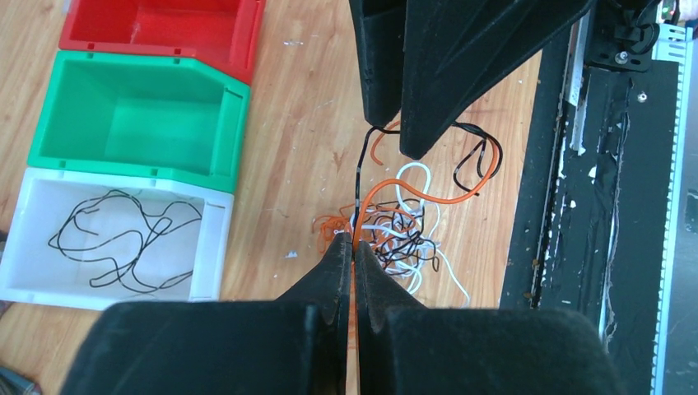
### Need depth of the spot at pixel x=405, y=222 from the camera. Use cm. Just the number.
38.5

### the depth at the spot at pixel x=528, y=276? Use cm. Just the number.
37.8

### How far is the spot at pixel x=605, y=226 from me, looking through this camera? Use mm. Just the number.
379

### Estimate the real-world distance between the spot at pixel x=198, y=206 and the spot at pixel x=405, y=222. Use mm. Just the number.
226

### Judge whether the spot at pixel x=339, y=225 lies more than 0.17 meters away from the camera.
Yep.

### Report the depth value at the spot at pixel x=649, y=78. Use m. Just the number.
0.404

